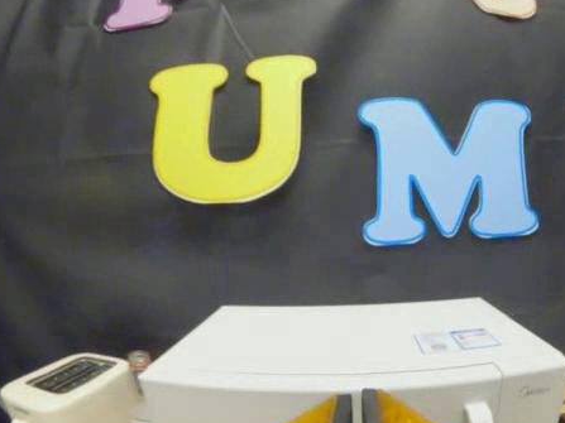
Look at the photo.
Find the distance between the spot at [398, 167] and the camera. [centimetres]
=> 76.6
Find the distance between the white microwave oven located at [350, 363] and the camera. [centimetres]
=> 39.0
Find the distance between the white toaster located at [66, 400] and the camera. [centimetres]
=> 46.8
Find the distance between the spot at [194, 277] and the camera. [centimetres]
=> 79.0
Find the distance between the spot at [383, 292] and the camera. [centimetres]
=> 75.2
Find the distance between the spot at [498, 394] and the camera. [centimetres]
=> 31.1
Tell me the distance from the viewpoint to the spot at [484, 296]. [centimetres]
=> 71.6
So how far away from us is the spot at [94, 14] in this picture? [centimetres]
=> 89.6
